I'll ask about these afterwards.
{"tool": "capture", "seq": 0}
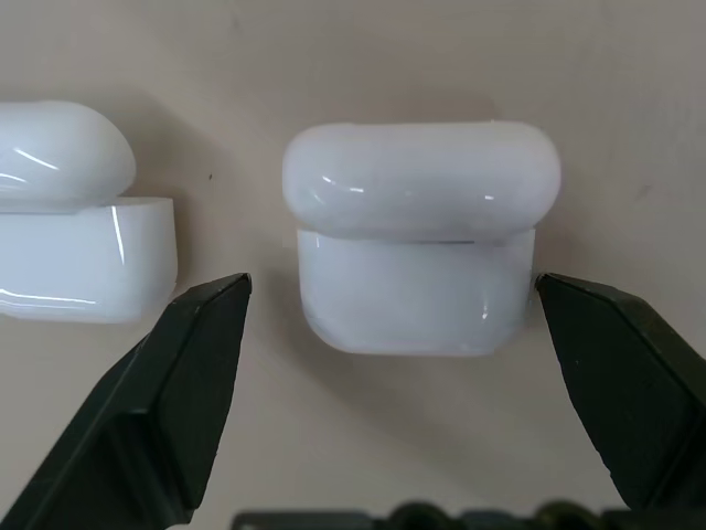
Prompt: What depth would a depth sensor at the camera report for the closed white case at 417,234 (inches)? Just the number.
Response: 3.0

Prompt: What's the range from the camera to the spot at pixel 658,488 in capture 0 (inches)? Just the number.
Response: 2.5

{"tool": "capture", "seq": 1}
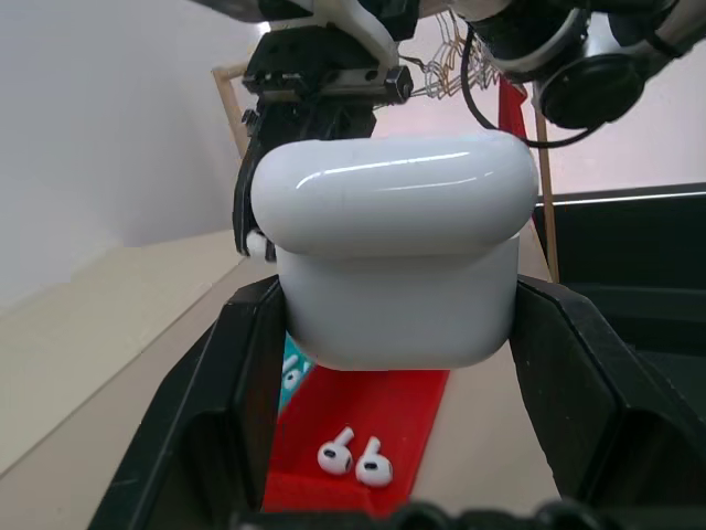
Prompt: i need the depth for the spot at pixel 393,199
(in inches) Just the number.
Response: 2.9

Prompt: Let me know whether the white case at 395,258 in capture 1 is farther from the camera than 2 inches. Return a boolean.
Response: true

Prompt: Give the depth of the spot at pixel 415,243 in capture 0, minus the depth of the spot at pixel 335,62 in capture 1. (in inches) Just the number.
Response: -4.0

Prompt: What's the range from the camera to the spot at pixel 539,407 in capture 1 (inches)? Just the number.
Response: 3.1

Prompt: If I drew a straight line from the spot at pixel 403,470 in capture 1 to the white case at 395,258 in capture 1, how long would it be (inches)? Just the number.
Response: 6.6

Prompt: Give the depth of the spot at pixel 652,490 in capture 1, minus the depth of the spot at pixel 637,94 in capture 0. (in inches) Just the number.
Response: -1.2

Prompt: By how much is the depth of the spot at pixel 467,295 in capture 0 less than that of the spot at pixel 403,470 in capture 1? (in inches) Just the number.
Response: 5.1

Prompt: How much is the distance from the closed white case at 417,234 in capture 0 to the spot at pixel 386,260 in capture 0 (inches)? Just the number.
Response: 0.4

